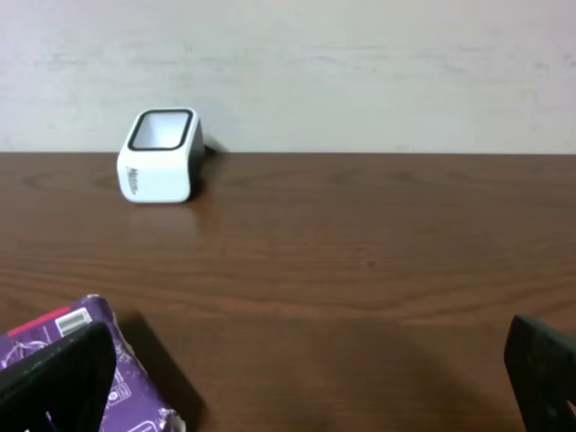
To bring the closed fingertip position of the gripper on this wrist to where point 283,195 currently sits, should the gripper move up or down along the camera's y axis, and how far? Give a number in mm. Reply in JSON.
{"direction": "up", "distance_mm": 61}

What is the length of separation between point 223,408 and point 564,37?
1.948 ft

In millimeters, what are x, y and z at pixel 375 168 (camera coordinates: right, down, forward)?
(122, -66, 540)

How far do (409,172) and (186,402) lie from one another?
40.0cm

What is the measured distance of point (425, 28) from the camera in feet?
1.657

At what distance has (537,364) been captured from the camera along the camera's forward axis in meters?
0.081

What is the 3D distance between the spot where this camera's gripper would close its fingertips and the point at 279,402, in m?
0.182

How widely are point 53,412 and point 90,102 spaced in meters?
0.632

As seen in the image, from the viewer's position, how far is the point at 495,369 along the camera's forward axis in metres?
0.263

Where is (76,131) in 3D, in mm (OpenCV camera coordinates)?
(-340, -136, 637)

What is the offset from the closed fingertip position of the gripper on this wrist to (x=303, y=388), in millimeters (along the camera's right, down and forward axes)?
(7, 81, 167)

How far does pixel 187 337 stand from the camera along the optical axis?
30.7cm

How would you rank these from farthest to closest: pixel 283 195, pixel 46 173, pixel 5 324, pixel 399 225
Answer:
pixel 46 173 → pixel 283 195 → pixel 399 225 → pixel 5 324

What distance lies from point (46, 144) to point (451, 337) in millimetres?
673

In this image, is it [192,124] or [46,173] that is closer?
[192,124]

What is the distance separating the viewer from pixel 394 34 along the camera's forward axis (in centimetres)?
51.2

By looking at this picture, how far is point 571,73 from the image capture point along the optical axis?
513mm

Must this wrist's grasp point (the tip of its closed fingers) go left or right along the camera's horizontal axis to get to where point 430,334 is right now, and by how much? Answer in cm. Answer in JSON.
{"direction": "right", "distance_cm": 10.5}

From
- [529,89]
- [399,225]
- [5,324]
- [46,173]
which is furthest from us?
[46,173]

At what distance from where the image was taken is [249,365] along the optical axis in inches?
11.05

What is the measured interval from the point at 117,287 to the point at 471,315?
12.16 inches

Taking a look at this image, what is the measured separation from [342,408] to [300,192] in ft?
0.954

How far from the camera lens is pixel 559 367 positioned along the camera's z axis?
0.074 meters

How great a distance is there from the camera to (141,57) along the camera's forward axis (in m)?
0.564

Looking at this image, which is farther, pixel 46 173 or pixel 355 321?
pixel 46 173

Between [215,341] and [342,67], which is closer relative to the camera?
[215,341]

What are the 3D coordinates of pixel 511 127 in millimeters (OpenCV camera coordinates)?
(332, -131, 559)
